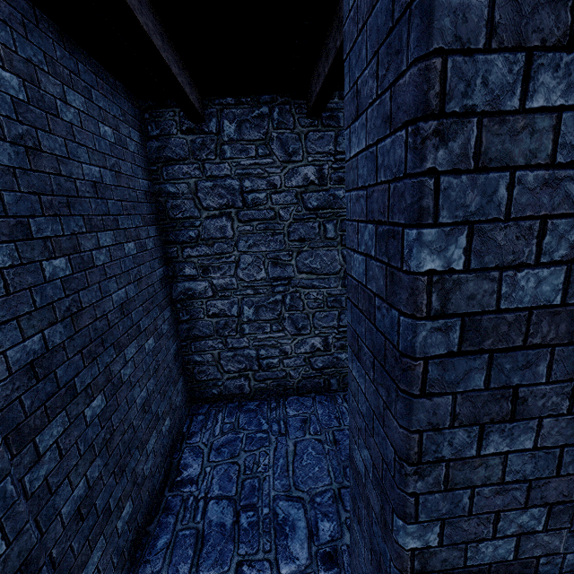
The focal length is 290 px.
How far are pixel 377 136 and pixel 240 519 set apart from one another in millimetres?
4781

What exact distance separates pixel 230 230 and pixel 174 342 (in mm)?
2420

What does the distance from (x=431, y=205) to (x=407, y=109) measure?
367 millimetres

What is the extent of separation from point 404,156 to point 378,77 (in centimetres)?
47

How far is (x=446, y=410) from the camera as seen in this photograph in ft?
4.31

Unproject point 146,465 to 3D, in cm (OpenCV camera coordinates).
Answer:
(-198, 251, 405)

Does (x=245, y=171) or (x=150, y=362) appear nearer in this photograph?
(x=150, y=362)

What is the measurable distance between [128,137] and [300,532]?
6.05 meters

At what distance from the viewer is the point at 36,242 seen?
7.98 ft

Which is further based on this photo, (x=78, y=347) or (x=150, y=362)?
(x=150, y=362)

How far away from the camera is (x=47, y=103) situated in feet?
8.84

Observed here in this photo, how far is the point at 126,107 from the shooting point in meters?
4.33

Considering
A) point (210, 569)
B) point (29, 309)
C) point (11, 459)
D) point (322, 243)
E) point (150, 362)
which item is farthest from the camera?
point (322, 243)

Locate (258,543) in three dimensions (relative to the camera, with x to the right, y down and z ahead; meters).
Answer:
(-0.36, 3.24, 3.62)

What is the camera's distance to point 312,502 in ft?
13.4

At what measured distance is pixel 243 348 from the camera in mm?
6121

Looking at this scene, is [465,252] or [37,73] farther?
[37,73]

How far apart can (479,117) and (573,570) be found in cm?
302

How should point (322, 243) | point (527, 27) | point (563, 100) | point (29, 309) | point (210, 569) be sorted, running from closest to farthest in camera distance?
point (527, 27)
point (563, 100)
point (29, 309)
point (210, 569)
point (322, 243)

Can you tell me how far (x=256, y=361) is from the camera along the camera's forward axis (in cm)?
622

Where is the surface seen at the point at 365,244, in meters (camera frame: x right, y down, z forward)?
(0.45, -0.24, 1.64)

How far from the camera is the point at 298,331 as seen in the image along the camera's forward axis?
20.1 feet

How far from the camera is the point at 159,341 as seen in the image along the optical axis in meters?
4.85
